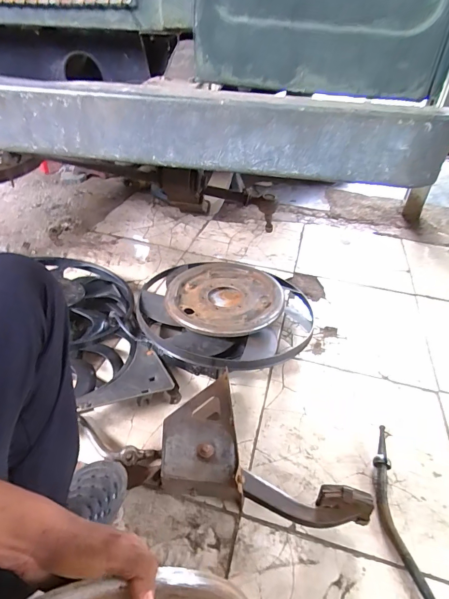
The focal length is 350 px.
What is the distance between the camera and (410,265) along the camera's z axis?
1.20 m

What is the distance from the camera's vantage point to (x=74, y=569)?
29.7 cm

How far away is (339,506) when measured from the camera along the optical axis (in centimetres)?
56.4

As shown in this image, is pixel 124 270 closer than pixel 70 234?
Yes

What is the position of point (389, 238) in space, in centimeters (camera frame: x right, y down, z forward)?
(62.0, -23.0, 131.9)

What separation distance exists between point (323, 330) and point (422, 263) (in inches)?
19.75

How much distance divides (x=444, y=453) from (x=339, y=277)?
619 millimetres

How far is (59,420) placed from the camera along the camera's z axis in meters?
0.49

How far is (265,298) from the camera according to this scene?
2.905 ft

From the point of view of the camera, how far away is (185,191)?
2.192ft

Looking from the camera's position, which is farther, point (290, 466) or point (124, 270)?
point (124, 270)

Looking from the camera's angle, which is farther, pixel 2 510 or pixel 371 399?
pixel 371 399

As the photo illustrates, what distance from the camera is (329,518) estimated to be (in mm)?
555

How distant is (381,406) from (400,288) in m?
0.49

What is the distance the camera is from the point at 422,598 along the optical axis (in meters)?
0.53

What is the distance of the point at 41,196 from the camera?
4.823 feet

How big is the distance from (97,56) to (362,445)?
0.99 metres

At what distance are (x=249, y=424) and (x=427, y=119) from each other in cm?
61.3

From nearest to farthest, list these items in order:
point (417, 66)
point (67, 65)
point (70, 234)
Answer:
point (417, 66) → point (67, 65) → point (70, 234)

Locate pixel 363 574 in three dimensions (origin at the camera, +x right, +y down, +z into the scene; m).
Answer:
(0.219, 0.431, 0.550)

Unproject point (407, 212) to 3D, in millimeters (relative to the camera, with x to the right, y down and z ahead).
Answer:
(718, -340, 1376)

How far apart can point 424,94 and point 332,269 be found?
0.73m

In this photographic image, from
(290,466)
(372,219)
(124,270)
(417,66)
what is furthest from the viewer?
(372,219)
